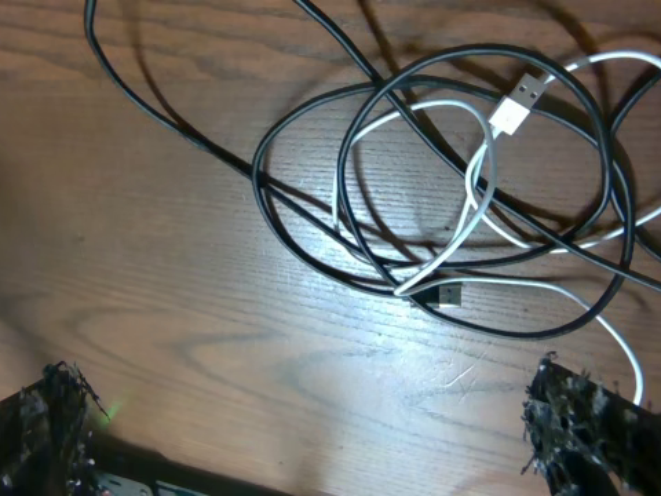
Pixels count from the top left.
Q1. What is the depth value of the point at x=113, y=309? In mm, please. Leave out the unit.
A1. 364

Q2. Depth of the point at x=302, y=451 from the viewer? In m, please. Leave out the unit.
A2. 0.394

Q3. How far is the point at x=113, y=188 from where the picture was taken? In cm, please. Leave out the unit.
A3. 30.4

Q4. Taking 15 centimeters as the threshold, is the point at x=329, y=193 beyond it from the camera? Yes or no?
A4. yes

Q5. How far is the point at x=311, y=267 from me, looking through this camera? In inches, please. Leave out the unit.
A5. 11.6

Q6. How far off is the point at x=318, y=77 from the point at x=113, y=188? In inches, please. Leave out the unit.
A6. 6.6

